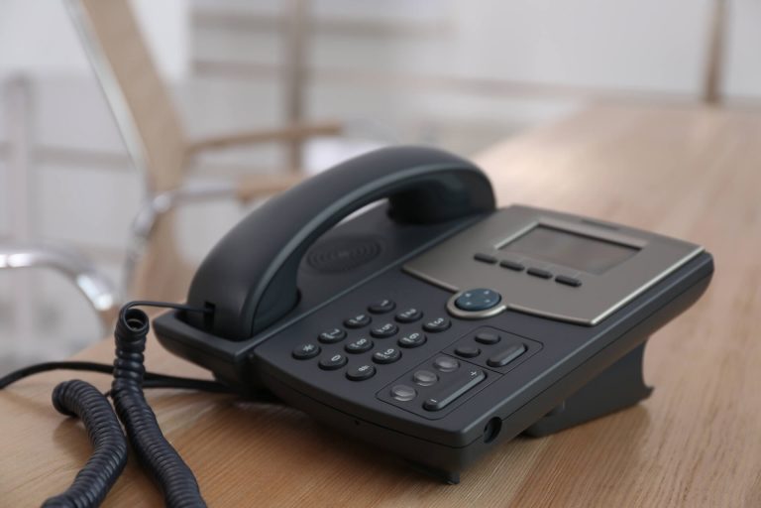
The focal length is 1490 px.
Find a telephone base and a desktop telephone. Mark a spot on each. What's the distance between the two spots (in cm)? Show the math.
Telephone base: at (598, 396), depth ≈ 67.0 cm
Desktop telephone: at (432, 310), depth ≈ 66.1 cm
Offset in the image plane ≈ 8.4 cm
Depth offset = 67.0 - 66.1 = 0.9 cm
Total distance = sqrt(offset in the image plane^2 + depth offset^2) = sqrt(8.4^2 + 0.9^2) = 8.4 cm
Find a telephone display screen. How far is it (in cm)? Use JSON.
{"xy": [571, 249], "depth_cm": 70.2}
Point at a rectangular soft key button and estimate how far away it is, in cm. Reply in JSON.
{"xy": [454, 389], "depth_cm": 59.9}
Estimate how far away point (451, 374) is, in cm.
61.0
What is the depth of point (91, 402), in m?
0.644
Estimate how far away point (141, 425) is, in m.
0.631
